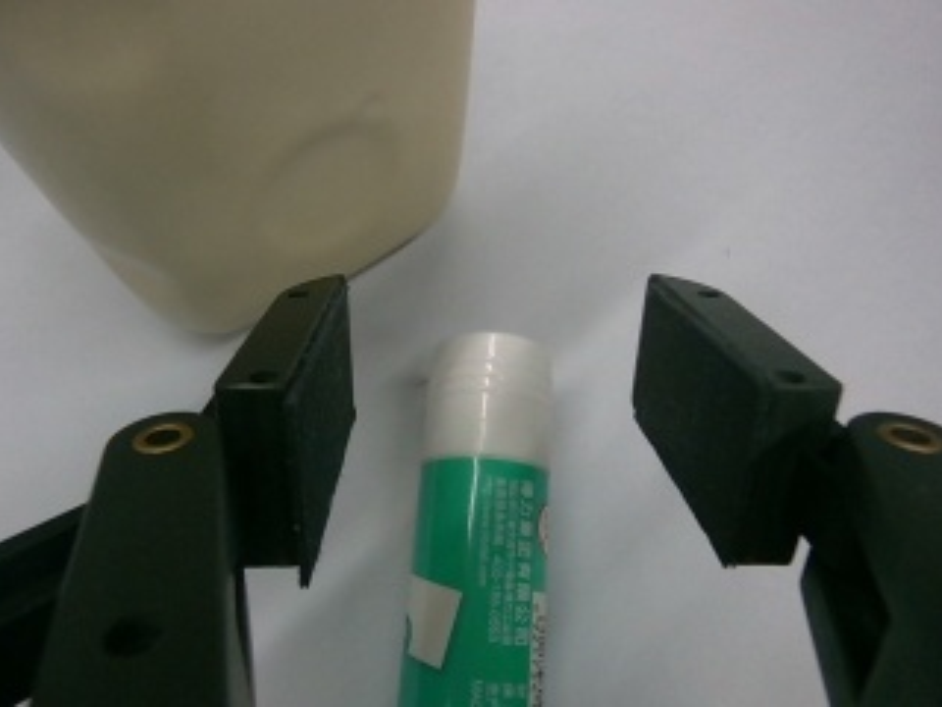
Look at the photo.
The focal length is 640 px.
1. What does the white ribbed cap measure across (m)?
0.024 m
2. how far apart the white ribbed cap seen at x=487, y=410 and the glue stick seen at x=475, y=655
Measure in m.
0.042 m
